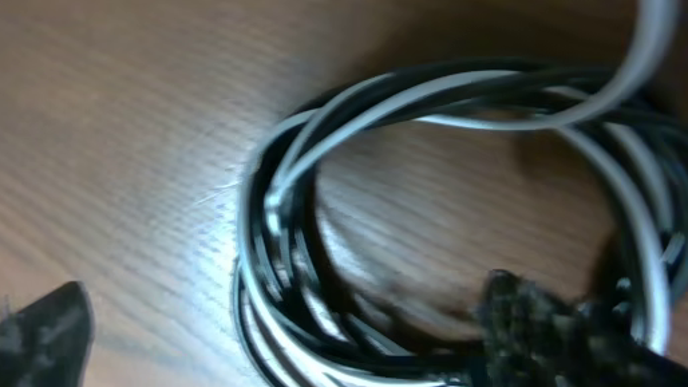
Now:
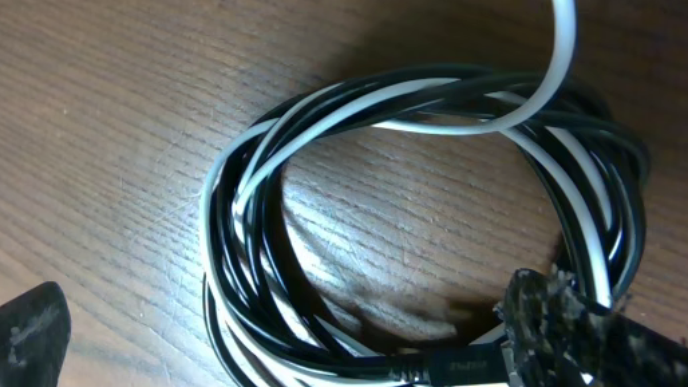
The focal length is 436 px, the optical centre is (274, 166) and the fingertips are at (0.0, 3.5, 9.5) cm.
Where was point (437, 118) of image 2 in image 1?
[487, 113]
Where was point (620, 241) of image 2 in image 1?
[682, 244]
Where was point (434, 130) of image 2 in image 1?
[482, 125]
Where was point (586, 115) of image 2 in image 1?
[650, 112]
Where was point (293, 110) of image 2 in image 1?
[336, 100]
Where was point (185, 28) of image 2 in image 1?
[222, 15]
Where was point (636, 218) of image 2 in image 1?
out of view
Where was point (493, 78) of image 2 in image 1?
[551, 72]
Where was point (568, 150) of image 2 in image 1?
[630, 148]
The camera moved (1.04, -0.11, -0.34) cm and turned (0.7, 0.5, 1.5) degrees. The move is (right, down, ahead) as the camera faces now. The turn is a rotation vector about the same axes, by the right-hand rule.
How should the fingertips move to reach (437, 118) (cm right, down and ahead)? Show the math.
In image 1: (487, 113)
Lens distortion: small
Corrected for the turn = (487, 113) rotated by (-0.7, -0.5, -1.5) degrees = (481, 113)
Parallax in x = 481 - 437 = 44 px
Pixels from centre = 481 - 274 = 207 px
Depth = (focal length * move right - pixels from centre * move ahead) / parallax = (436 * 1.04 - 207 * (-0.34)) / 44 = (453.44 - (-70.38)) / 44 = 523.82 / 44 = 11.9 cm
Right of the camera = (x - centre x) * depth / focal length = (437 - 274) * 11.9 / 436 = 4.4 cm
Down from the camera = (y - centre y) * depth / focal length = (118 - 166) * 11.9 / 436 = -1.3 cm
Offset = (right, down, depth) - fingertips = (4.4, -1.3, 11.9) - (0.0, 3.5, 9.5) = (4.4, -4.8, 2.4) cm
Between the fingers? no
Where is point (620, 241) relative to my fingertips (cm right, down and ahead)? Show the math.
In image 1: (682, 244)
Lens distortion: small
Corrected for the turn = (682, 244) rotated by (-0.7, -0.5, -1.5) degrees = (678, 238)
Parallax in x = 678 - 620 = 58 px
Pixels from centre = 678 - 274 = 404 px
Depth = (focal length * move right - pixels from centre * move ahead) / parallax = (436 * 1.04 - 404 * (-0.34)) / 58 = (453.44 - (-137.36)) / 58 = 590.8 / 58 = 10.2 cm
Right of the camera = (x - centre x) * depth / focal length = (620 - 274) * 10.2 / 436 = 8.1 cm
Down from the camera = (y - centre y) * depth / focal length = (241 - 166) * 10.2 / 436 = 1.8 cm
Offset = (right, down, depth) - fingertips = (8.1, 1.8, 10.2) - (0.0, 3.5, 9.5) = (8.1, -1.7, 0.7) cm
Between the fingers? no
